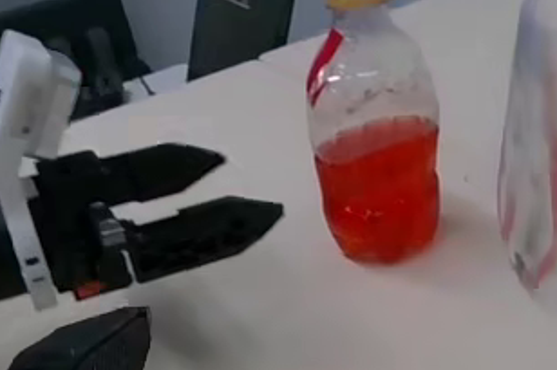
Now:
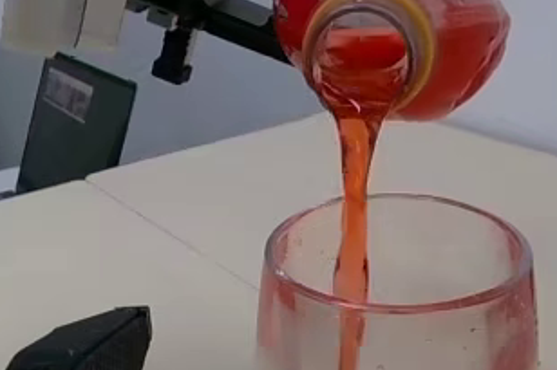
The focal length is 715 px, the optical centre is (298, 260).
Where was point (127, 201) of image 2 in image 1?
[299, 76]
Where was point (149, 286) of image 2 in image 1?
hidden
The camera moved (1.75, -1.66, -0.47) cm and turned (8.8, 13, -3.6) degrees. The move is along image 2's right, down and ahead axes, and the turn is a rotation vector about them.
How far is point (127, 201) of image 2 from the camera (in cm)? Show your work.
Same point in image 1: (299, 76)
Lens distortion: small
Corrected for the turn = (299, 76) rotated by (-8.8, -13, 3.6) degrees = (144, 182)
Parallax in y = 182 − 201 = -19 px
Pixels from centre = 182 − 260 = -78 px
Depth = (focal length × move down − pixels from centre × move ahead) / parallax = (715 × (-1.66) − (-78) × (-0.47)) / (-19) = (-1186.9 − 36.66) / (-19) = -1223.56 / (-19) = 64.4 cm
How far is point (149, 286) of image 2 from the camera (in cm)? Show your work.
Same point in image 1: hidden, so can't triangulate
Estimated depth ≈ 49.4 cm
